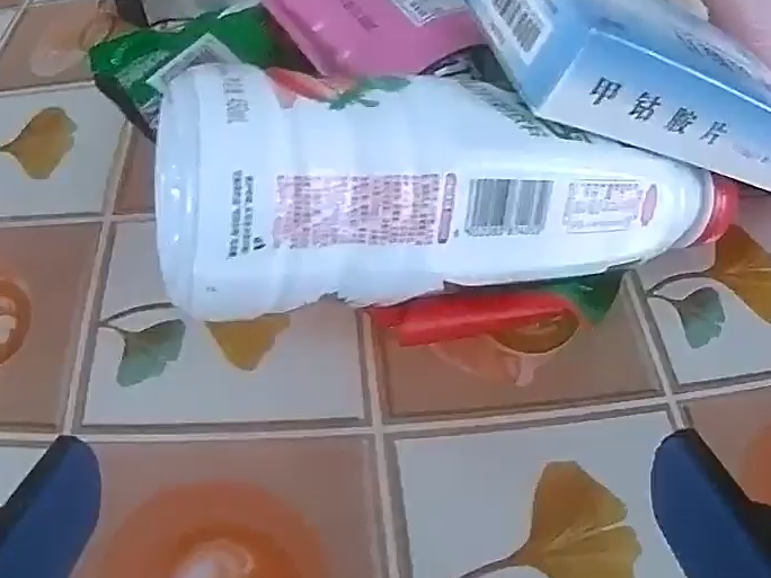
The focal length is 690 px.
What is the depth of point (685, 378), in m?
0.225
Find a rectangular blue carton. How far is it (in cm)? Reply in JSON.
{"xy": [596, 51], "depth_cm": 16.8}
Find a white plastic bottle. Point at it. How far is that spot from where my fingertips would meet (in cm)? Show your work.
Where the fingertips would meet: pixel (379, 431), depth: about 13.1 cm
White plastic bottle: pixel (295, 188), depth: about 14.9 cm
Ahead = object depth - fingertip depth = 14.9 - 13.1 = 1.8 cm
Right of the fingertips: about -1.8 cm
Down from the fingertips: about -4.8 cm
Distance = sqrt(ahead^2 + right^2 + down^2) = sqrt(1.8^2 + (-1.8)^2 + (-4.8)^2) = 5.4 cm
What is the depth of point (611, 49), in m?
0.169
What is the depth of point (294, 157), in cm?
15.0
